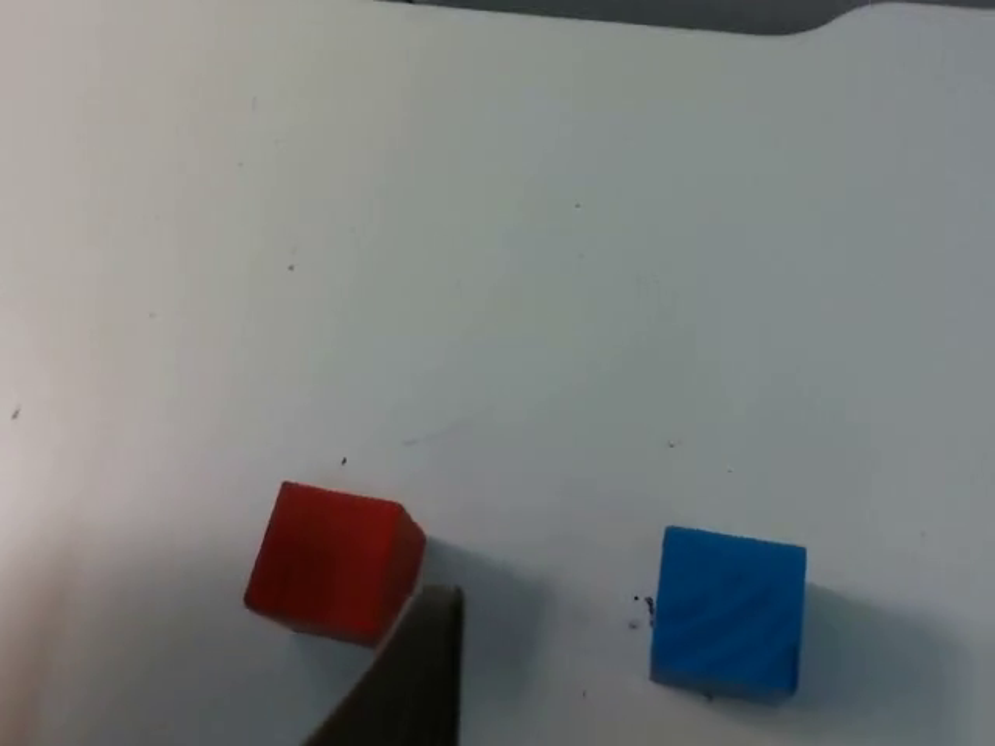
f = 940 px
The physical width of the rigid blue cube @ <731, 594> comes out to 1.9 in.
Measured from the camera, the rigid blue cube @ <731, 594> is 13.0 in away.
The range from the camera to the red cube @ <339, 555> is 14.1 in.
